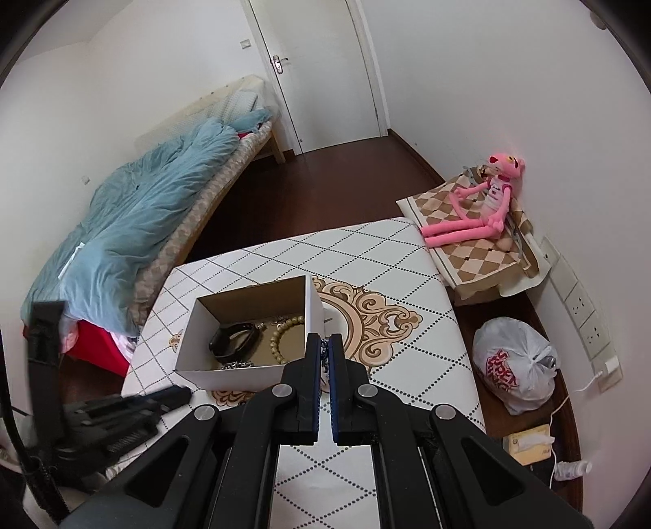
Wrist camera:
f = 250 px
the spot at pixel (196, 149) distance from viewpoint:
112.3 centimetres
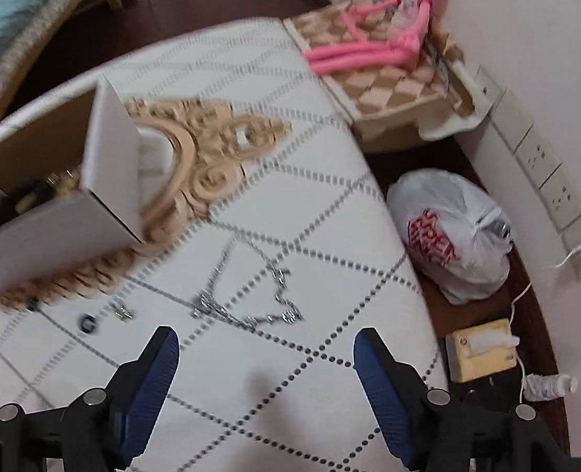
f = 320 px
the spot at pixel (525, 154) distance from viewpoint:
47.4 centimetres
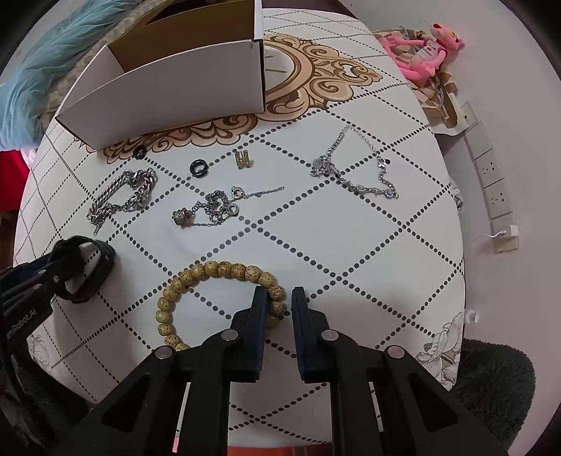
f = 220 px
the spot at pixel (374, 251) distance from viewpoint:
13.5 centimetres
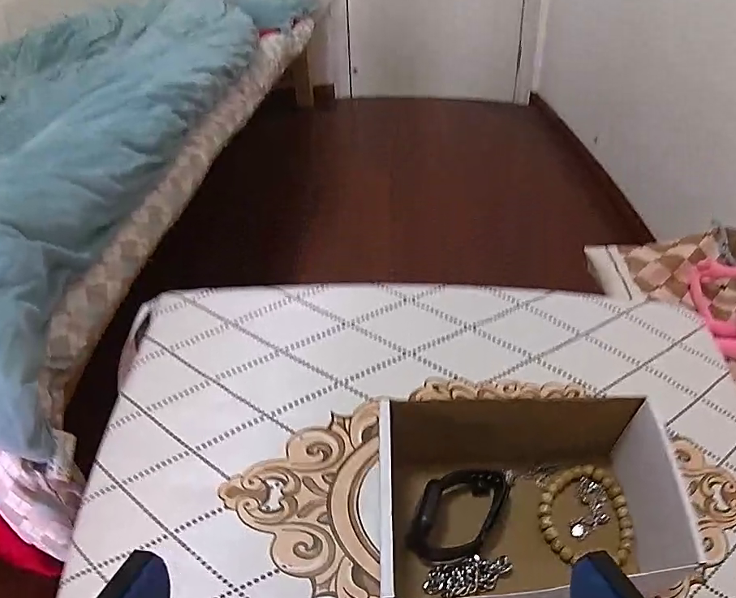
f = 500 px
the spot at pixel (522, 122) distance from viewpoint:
211.8 centimetres
